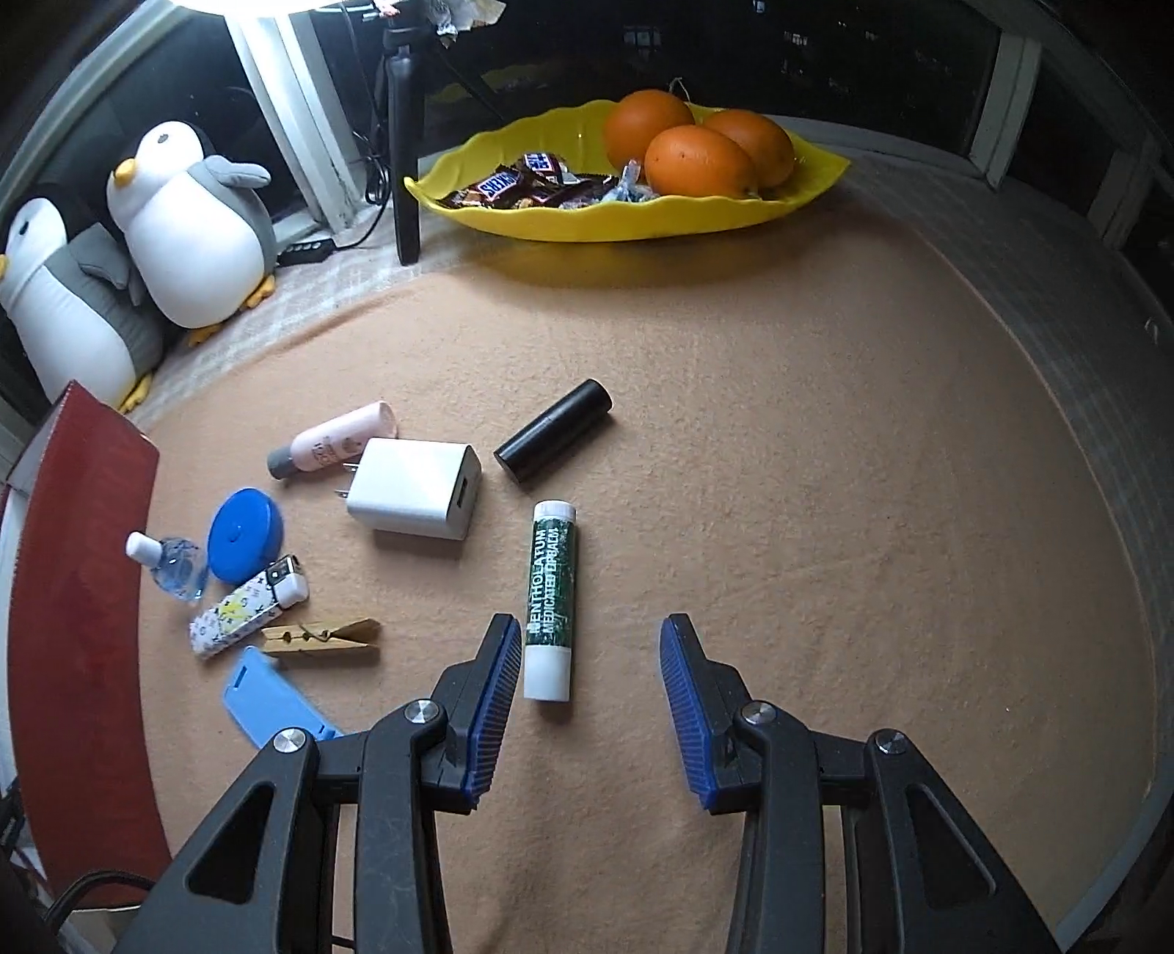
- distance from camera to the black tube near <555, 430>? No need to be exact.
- About 18 cm
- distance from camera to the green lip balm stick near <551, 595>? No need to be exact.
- About 15 cm
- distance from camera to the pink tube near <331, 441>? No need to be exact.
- About 18 cm
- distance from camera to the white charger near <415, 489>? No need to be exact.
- About 16 cm
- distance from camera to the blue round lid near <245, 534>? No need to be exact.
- About 17 cm
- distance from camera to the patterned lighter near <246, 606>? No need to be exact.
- About 16 cm
